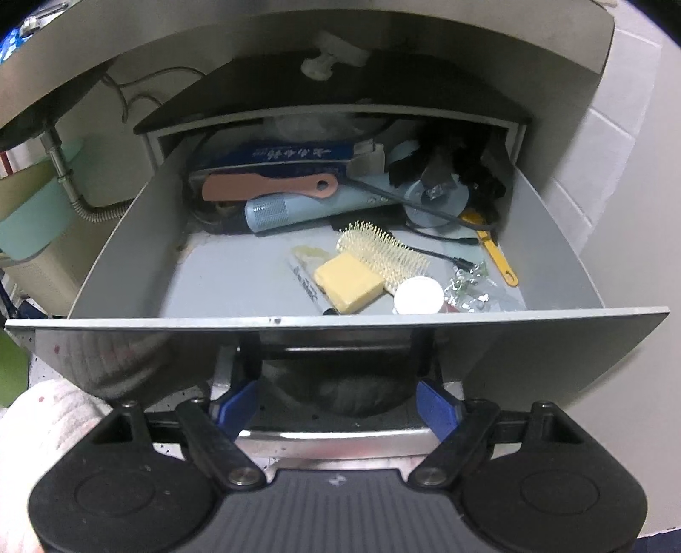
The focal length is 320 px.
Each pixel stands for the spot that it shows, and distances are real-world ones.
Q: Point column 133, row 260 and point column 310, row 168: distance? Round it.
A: 9 inches
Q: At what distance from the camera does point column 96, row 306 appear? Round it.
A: 8 inches
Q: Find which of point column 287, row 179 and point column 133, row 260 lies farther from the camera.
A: point column 287, row 179
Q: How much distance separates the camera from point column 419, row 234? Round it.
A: 14 inches
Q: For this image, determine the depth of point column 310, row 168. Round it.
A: 13 inches
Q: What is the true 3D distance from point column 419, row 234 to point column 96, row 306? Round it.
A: 13 inches
